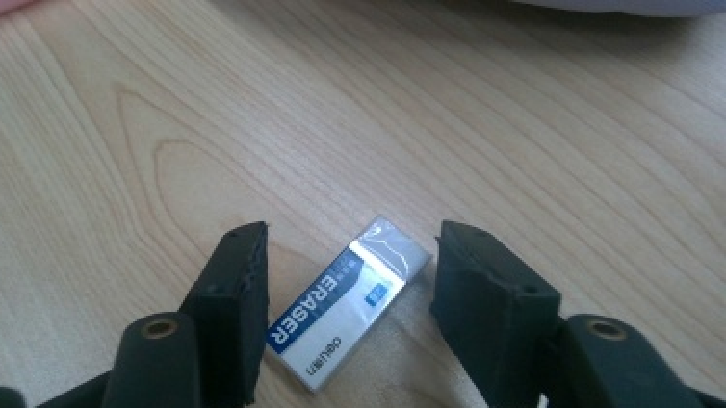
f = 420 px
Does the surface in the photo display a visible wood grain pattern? Yes, the surface displays a visible wood grain pattern.
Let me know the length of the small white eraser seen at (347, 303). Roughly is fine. 4 cm.
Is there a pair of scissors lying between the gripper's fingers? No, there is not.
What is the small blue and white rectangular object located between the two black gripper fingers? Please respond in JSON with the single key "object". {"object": "eraser"}
